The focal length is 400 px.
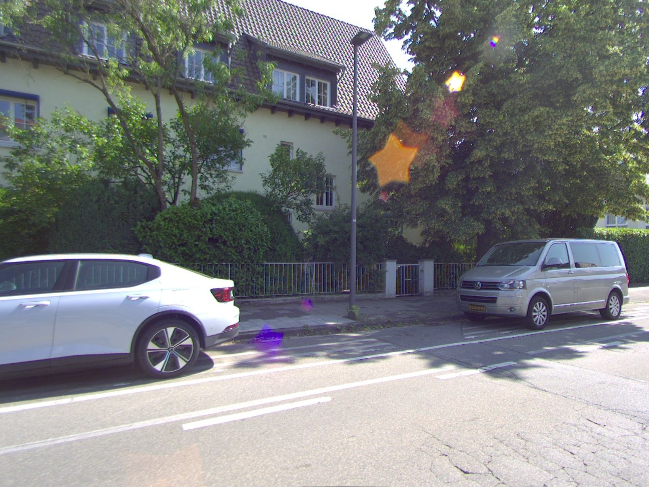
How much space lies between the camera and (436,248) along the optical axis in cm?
1429

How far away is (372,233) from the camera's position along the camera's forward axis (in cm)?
1227

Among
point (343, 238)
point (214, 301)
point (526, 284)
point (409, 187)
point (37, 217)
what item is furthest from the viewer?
point (409, 187)

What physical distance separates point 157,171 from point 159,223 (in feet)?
4.12

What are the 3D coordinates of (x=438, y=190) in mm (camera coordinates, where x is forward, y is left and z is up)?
(13643, -3943, 1775)

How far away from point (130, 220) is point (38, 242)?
7.82 ft

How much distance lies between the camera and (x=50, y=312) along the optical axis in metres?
4.43

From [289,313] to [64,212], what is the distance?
5.29 metres

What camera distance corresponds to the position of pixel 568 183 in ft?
47.6

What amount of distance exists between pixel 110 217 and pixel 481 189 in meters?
10.3

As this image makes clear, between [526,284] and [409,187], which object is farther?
[409,187]

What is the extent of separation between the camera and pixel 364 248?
12.1 metres

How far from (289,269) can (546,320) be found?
6.64 meters

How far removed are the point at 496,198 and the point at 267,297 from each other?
24.9 ft

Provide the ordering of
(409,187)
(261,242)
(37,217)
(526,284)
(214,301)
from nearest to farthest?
1. (214,301)
2. (526,284)
3. (37,217)
4. (261,242)
5. (409,187)

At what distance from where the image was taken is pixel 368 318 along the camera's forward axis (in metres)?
8.69

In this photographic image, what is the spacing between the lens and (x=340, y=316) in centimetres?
889

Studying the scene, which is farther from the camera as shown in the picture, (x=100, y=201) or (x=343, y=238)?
(x=343, y=238)

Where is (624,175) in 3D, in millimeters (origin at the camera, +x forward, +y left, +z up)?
(14549, -11343, 2475)

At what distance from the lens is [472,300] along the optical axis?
8.66 meters

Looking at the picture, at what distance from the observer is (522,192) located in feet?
42.7

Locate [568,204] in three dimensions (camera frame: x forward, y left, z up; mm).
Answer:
(16483, -10388, 1579)

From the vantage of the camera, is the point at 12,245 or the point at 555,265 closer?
the point at 555,265
